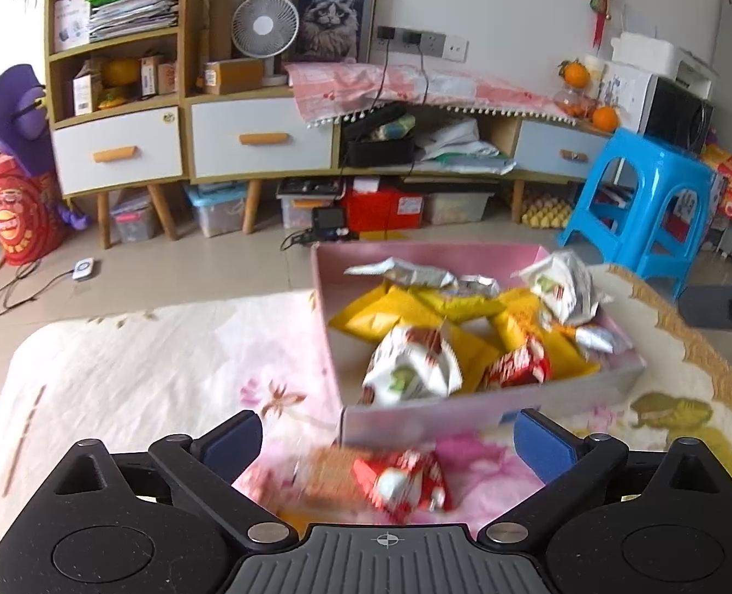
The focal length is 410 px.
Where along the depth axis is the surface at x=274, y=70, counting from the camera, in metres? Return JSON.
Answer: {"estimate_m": 1.041}
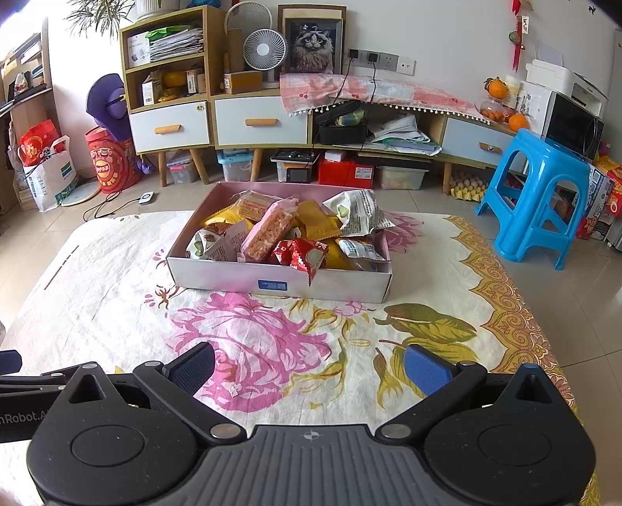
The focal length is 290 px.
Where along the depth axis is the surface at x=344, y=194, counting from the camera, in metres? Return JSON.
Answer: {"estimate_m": 0.360}
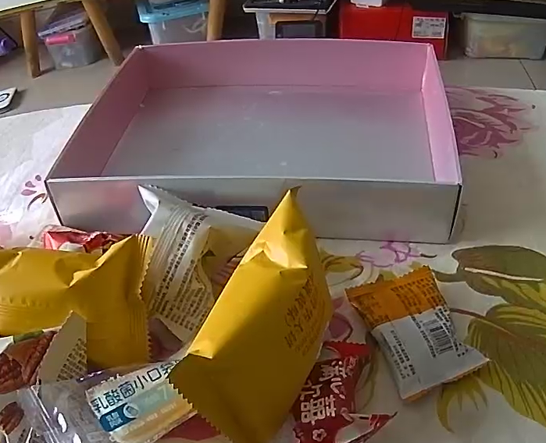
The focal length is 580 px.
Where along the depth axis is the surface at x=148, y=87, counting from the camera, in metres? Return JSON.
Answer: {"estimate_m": 0.505}
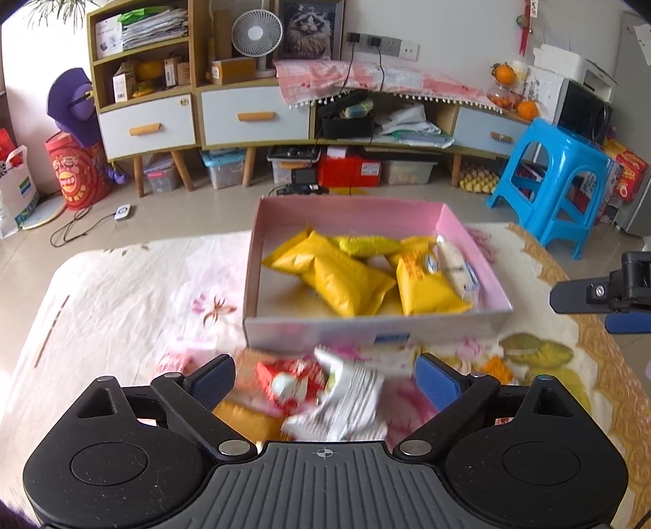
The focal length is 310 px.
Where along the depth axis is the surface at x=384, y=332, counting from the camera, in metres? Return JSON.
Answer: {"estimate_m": 0.252}
